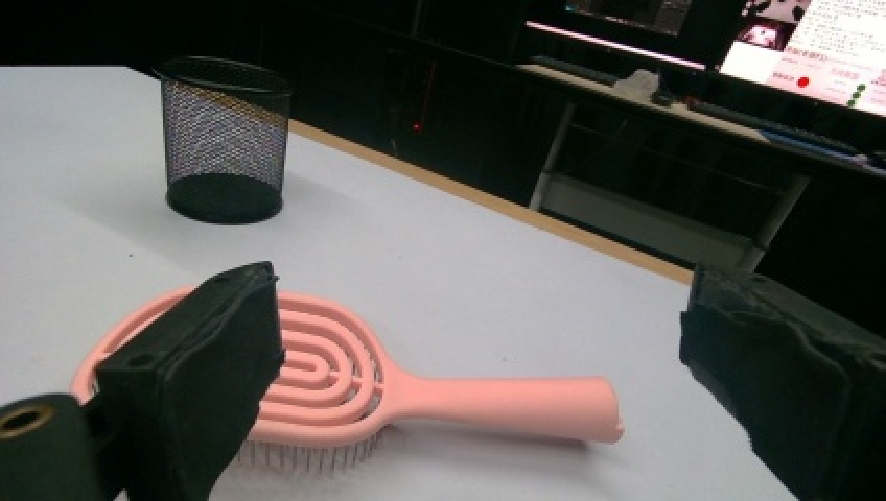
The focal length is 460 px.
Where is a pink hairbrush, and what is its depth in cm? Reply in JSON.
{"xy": [343, 391], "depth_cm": 18.3}
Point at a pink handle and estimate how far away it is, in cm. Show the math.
Position in the image: (565, 408)
Opposite edges: (393, 405), (617, 410)
Apparent span = √((617 - 393)² + (410 - 405)²) = 224 px
Real span ≈ 10.0 cm
Depth = focal length · real span / apparent span = 460 · 10.0 / 224 = 20.5 cm
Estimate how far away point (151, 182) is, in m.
0.353
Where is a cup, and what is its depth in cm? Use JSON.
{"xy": [226, 97], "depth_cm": 28.5}
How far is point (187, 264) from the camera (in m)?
0.277
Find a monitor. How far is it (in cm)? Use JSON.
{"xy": [669, 32], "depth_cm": 142.0}
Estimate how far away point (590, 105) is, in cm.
109.1
